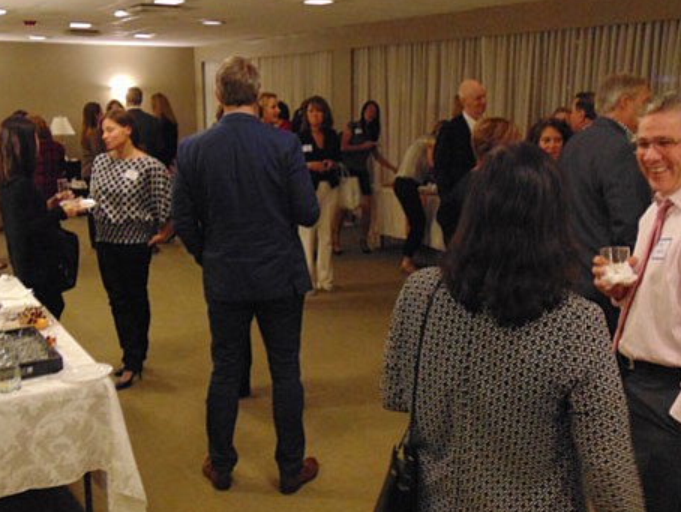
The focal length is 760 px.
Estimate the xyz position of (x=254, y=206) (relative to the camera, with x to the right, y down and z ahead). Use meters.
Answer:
(-0.31, -0.18, 2.79)

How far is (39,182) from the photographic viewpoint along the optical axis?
21.4ft

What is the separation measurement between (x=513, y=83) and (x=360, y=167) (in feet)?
6.03

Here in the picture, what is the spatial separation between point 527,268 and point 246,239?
1.63 metres

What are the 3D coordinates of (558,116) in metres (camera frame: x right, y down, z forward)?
(1.58, -1.01, 5.55)

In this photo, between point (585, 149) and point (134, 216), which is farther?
point (134, 216)

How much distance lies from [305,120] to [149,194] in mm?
3410

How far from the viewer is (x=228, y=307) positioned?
2863 millimetres

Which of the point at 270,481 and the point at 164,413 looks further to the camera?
the point at 164,413

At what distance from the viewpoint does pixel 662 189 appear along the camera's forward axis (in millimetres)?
1904

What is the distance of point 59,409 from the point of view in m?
2.41

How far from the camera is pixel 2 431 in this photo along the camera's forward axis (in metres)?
2.33

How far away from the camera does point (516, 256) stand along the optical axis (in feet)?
4.30

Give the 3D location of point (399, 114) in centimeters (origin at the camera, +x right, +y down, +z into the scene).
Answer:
(66, -158, 855)

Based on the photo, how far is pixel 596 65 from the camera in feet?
20.6

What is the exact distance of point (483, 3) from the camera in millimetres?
6740

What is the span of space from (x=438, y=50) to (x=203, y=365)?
4.70 meters

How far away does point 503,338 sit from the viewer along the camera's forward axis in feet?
4.40

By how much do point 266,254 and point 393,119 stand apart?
6.09 m

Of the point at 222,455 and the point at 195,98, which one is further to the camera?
the point at 195,98

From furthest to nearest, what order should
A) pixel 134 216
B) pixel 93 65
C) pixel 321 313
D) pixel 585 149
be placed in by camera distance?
pixel 93 65 → pixel 321 313 → pixel 134 216 → pixel 585 149

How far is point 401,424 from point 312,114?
317 centimetres

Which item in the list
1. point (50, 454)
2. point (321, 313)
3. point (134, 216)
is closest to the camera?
point (50, 454)
